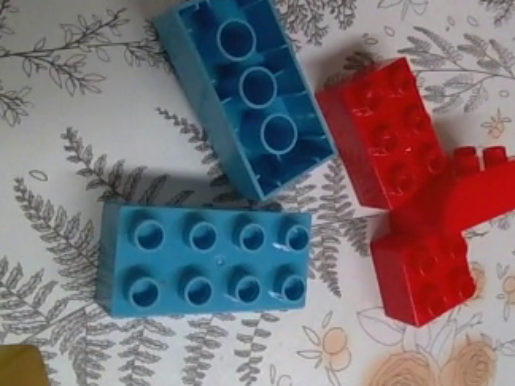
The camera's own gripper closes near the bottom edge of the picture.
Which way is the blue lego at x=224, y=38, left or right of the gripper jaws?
left
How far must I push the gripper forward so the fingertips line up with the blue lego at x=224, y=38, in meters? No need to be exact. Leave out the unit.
0.12
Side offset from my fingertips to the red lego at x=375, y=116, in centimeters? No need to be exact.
2 right
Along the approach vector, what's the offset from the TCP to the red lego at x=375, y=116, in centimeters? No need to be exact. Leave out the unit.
13
